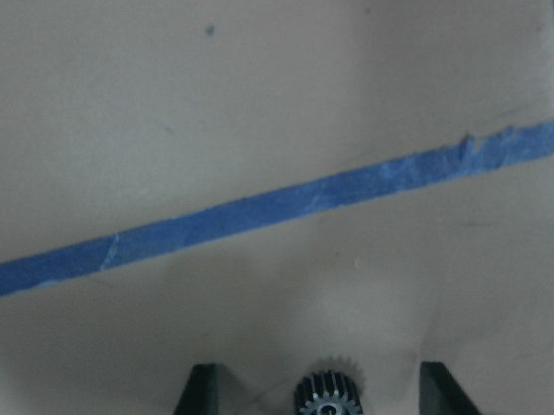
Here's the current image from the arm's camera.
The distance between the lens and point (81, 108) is 4.8 inches.
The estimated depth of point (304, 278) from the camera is 5.5 inches.
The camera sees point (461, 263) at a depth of 5.5 inches.
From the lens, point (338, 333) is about 5.7 inches away.
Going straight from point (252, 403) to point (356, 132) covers 3.7 inches.
